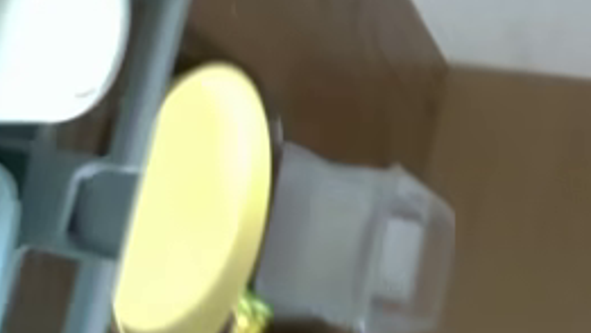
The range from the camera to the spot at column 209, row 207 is 50.6 centimetres.
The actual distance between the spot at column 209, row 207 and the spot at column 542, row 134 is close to 71.7 centimetres.
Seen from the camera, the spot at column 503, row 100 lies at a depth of 110.6 centimetres.
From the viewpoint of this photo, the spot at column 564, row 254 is 103.7 centimetres away.
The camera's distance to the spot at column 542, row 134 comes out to 107.9 centimetres.
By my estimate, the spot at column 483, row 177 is 109.4 centimetres from the camera.
